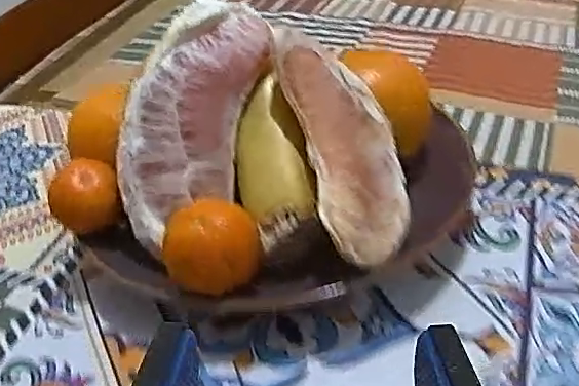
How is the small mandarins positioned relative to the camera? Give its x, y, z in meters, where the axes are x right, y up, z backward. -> [-0.031, -0.020, -0.228]
